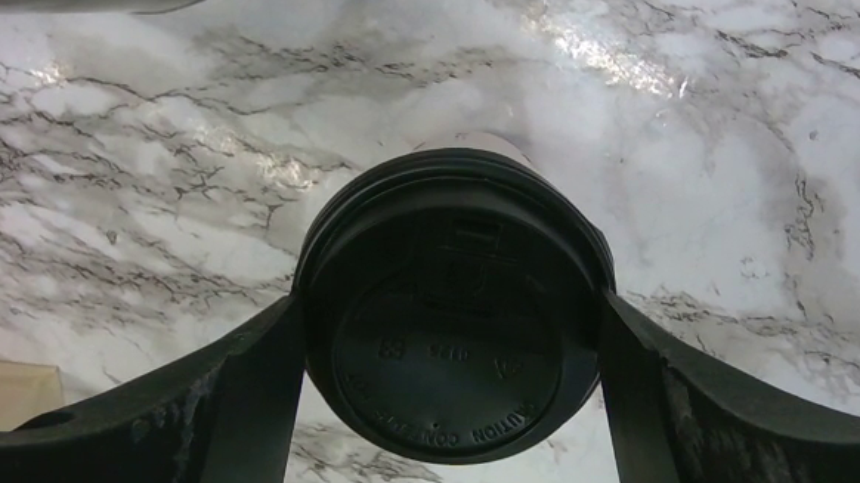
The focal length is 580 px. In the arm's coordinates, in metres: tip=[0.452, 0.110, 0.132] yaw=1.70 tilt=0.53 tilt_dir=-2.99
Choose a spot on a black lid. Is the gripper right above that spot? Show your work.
Black lid: pixel (451, 278)
Going straight down, the gripper lands at: (453, 307)
Offset right in the picture ≈ 0.000 m
Offset up in the picture ≈ 0.010 m
Picture right, in the arm's axes = (cos(yaw), sin(yaw)) = (cos(1.70), sin(1.70)) = (-0.129, 0.992)
Picture up, in the arm's axes = (-sin(yaw), cos(yaw)) = (-0.992, -0.129)
Move = offset right × picture right + offset up × picture up = 0.000 × (-0.129, 0.992) + 0.010 × (-0.992, -0.129) = (-0.010, -0.001) m
Goal = tip + move = (0.452, 0.110) + (-0.010, -0.001) = (0.442, 0.109) m
Distance to move = √((-0.010)² + (-0.001)²) = 0.010 m
Lined up (within 0.02 m)? 0.010 < 0.02, so yes
